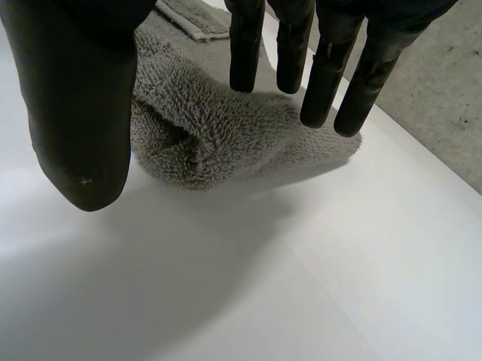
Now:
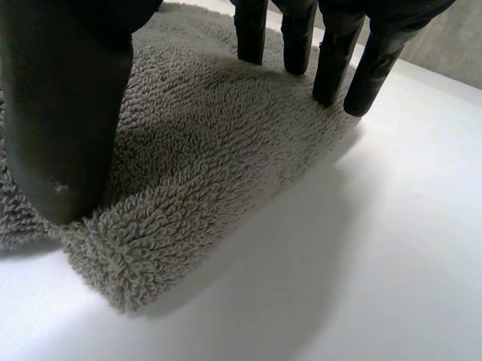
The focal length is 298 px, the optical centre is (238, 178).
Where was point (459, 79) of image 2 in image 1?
[387, 112]
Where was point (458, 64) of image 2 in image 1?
[389, 98]
